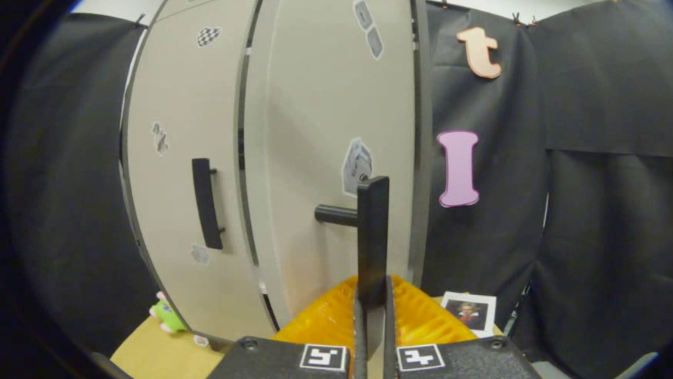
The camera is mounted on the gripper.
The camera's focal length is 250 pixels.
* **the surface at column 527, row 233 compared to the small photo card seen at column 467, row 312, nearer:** The small photo card seen at column 467, row 312
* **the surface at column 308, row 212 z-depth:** 12.4 cm
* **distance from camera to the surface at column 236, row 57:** 29.6 cm
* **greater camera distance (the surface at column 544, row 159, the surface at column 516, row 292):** The surface at column 516, row 292
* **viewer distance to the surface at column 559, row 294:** 65.0 cm
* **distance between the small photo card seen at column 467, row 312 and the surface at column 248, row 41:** 86.3 cm
